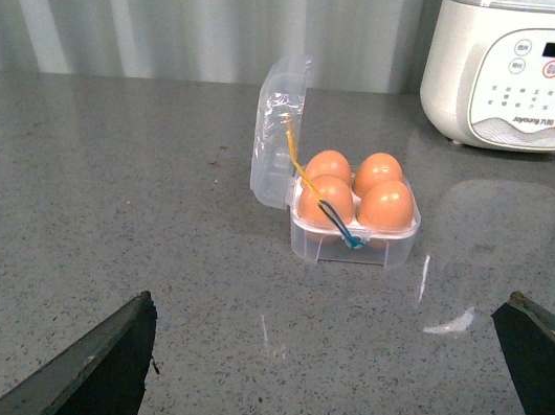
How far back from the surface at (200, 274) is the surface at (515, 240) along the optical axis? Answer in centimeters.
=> 5.2 cm farther.
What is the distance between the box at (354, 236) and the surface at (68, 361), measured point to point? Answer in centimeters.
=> Looks like 24.6 cm.
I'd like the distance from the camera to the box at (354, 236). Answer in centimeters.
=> Depth: 30.2 cm.
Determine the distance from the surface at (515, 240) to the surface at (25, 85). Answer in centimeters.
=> 75.4 cm or so.
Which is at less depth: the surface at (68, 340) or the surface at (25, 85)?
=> The surface at (68, 340), it seems.
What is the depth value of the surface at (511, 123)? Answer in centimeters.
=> Depth: 47.5 cm.
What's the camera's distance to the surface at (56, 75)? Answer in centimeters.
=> The depth is 76.1 cm.
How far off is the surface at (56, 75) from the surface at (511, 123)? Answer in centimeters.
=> Somewhere around 73.9 cm.
